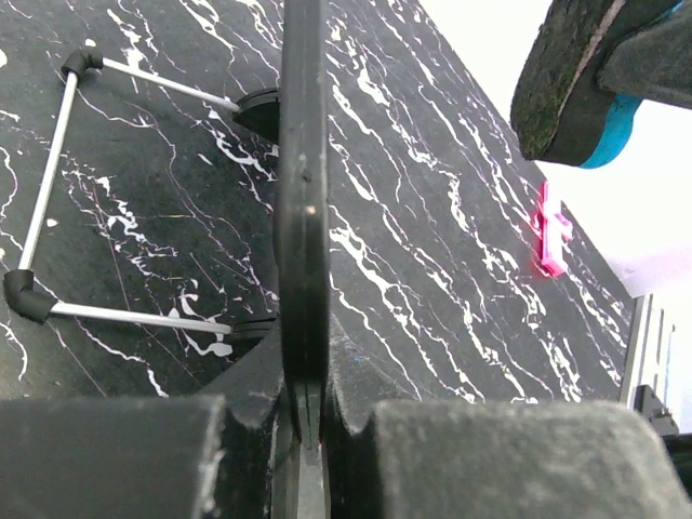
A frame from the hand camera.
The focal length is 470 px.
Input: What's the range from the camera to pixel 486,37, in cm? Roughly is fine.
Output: approximately 64 cm
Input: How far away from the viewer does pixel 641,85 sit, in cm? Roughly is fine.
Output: approximately 12 cm
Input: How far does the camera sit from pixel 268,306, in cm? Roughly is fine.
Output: approximately 27 cm
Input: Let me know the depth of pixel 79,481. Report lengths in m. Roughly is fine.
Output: approximately 0.03 m
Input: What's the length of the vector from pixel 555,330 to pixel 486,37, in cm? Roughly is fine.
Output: approximately 40 cm
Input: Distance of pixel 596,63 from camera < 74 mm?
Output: no
